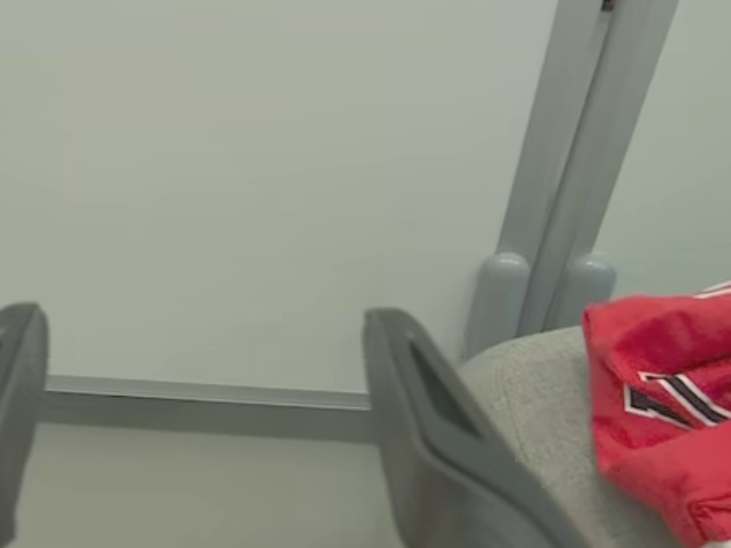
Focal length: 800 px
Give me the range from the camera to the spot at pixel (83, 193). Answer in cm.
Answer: Looks like 63.3 centimeters.
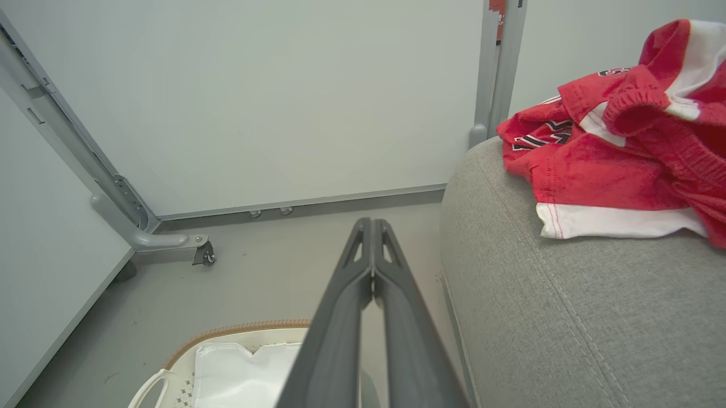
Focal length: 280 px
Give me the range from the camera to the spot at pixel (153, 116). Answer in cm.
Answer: Looks like 66.3 centimeters.
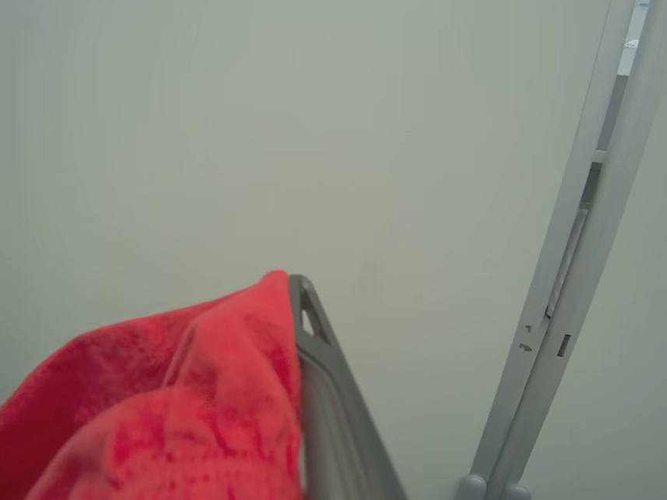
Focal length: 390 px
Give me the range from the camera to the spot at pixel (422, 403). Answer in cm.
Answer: Looks like 62.0 centimeters.
